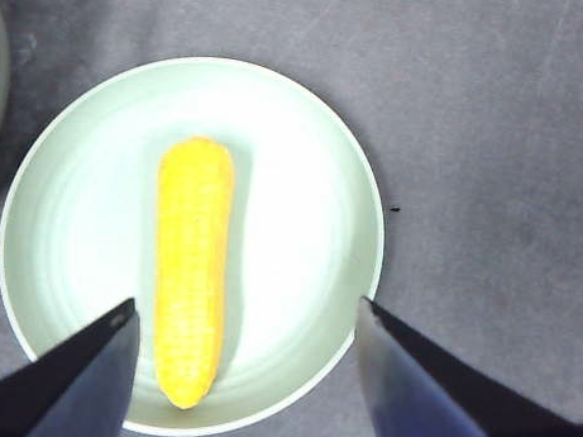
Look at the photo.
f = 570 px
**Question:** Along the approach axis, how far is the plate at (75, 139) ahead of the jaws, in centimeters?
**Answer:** About 19.6 cm

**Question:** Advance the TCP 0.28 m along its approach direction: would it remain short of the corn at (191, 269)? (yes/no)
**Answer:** No

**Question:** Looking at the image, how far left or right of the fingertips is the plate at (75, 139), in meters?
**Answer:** 0.097 m to the left

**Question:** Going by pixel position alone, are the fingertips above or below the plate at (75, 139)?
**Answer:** Below

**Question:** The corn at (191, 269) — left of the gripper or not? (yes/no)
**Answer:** Yes

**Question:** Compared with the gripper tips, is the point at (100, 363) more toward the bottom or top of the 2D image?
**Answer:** Bottom

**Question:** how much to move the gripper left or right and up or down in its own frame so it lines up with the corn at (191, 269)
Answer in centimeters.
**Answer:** 2.7 cm to the left / 5.6 cm down

